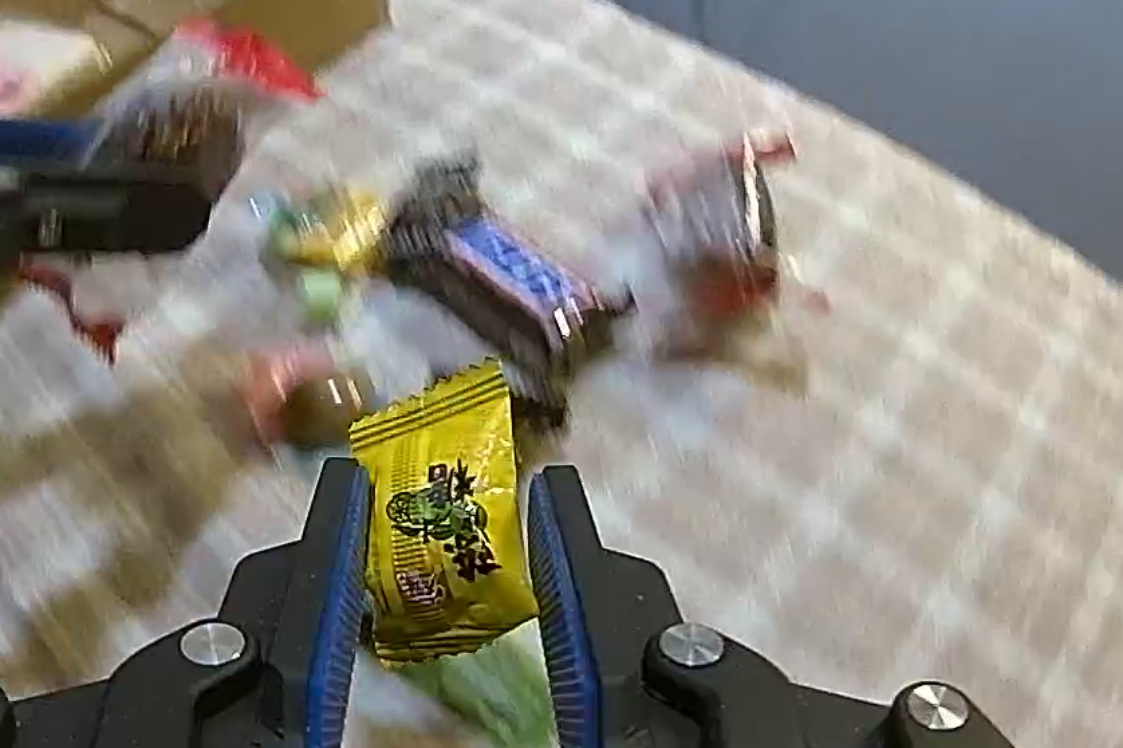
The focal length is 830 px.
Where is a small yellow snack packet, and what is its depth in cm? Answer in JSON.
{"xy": [445, 535], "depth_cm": 11.1}
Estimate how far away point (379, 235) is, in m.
0.28
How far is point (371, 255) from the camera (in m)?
0.28
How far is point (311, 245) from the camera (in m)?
0.27
